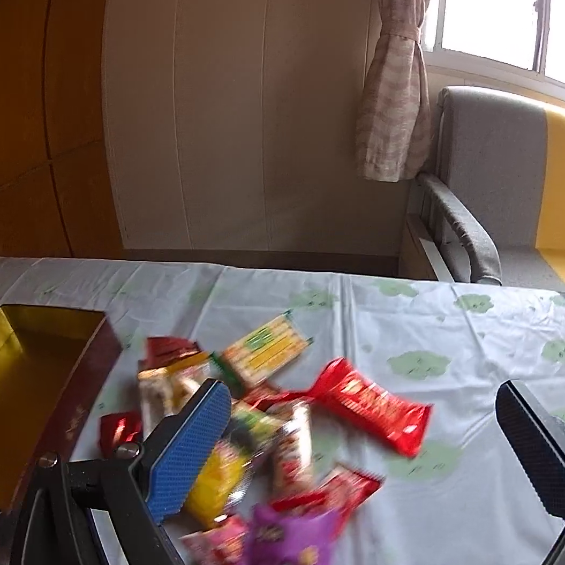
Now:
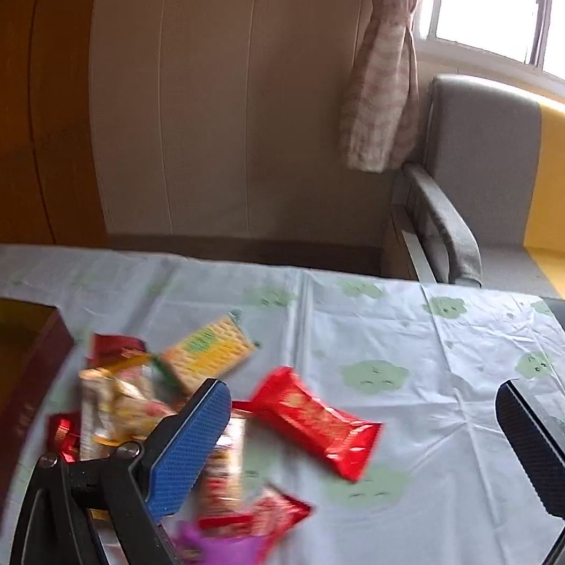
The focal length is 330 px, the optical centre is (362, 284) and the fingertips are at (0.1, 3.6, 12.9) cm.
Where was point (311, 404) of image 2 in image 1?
[367, 390]
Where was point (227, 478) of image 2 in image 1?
[299, 460]
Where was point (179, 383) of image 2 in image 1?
[239, 378]
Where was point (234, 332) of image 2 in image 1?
[289, 329]
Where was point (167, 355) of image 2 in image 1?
[227, 353]
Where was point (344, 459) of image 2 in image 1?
[401, 438]
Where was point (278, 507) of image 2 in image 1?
[347, 484]
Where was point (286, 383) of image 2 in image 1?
[343, 373]
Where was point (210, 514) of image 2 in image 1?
[287, 494]
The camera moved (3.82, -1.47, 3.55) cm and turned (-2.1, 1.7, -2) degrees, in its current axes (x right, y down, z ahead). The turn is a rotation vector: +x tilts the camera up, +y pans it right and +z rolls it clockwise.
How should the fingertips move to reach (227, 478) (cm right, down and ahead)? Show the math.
In image 1: (299, 460)
Lens distortion: too large to triangulate
Depth ≈ 19.7 cm
Right of the camera ≈ -9.9 cm
Down from the camera ≈ 14.3 cm
From the fingertips = (right, down, depth) - fingertips = (-9.9, 14.3, 19.7) - (0.1, 3.6, 12.9) = (-10.0, 10.7, 6.8) cm
Is that point where the fingertips would close? no
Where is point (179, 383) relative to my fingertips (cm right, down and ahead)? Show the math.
In image 1: (239, 378)
Lens distortion: too large to triangulate
Depth ≈ 26.3 cm
Right of the camera ≈ -17.1 cm
Down from the camera ≈ 9.2 cm
From the fingertips = (right, down, depth) - fingertips = (-17.1, 9.2, 26.3) - (0.1, 3.6, 12.9) = (-17.2, 5.6, 13.4) cm
Is that point where the fingertips would close? no
